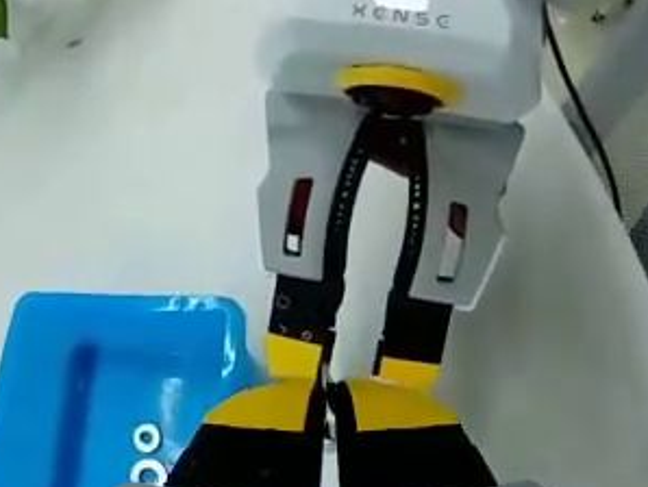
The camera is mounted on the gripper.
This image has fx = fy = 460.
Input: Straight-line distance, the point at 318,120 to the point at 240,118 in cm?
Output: Approx. 20.9 cm
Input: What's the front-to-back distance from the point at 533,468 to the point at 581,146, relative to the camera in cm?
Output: Approx. 11.5 cm
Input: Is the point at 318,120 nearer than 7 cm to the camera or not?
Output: No
